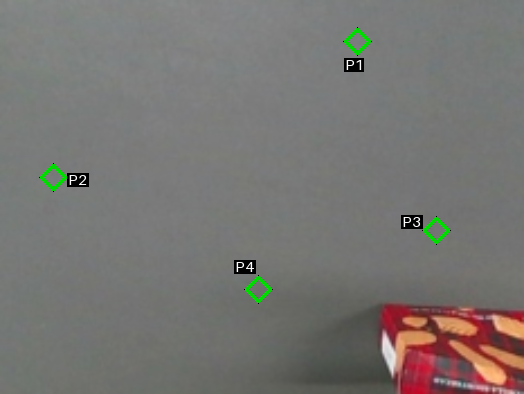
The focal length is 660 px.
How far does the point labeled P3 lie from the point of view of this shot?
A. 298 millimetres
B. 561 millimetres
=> B
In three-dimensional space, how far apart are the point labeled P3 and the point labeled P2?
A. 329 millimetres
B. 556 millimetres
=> A
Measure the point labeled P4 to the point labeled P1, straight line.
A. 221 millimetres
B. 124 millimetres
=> A
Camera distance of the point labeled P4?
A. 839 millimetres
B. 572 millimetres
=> B
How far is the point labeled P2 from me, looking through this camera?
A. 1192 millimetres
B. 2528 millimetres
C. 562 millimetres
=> C
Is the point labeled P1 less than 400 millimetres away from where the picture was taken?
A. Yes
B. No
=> B
